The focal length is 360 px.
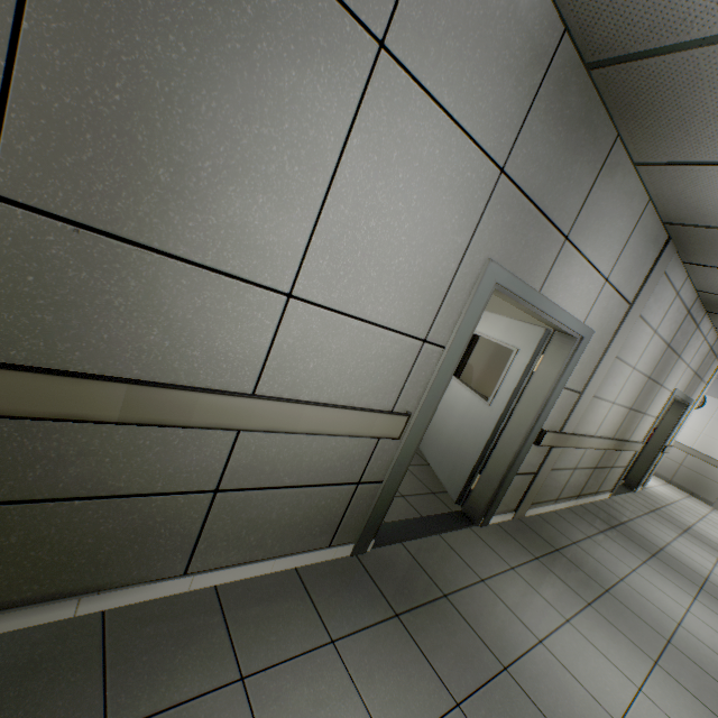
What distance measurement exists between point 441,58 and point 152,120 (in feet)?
3.87

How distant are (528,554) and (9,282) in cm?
421

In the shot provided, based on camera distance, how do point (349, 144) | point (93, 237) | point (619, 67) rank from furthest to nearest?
1. point (619, 67)
2. point (349, 144)
3. point (93, 237)

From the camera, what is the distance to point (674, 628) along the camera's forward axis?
3295mm

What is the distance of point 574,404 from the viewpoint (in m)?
3.80

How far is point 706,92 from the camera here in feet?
5.90

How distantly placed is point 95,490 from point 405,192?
1806mm

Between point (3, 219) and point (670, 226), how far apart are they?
4.45 m

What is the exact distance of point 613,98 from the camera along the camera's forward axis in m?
2.07

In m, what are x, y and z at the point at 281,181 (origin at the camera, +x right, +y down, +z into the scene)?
(-0.29, -0.66, 1.34)

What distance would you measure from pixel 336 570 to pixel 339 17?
9.19 ft

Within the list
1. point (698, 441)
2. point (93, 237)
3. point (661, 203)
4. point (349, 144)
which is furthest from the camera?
point (698, 441)

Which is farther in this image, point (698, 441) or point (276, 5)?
point (698, 441)

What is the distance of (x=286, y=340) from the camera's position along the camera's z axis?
1.61m

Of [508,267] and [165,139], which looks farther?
[508,267]

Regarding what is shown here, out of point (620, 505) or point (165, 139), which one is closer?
point (165, 139)

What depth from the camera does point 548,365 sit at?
11.0ft

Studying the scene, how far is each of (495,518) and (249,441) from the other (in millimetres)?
3151

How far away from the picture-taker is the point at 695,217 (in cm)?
292

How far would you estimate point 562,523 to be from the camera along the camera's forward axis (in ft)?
14.9

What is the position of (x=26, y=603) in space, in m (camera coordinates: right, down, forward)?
(-1.33, 0.97, 1.43)

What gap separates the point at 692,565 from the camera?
194 inches

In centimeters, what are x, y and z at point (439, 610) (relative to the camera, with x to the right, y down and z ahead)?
(53, 167, 238)
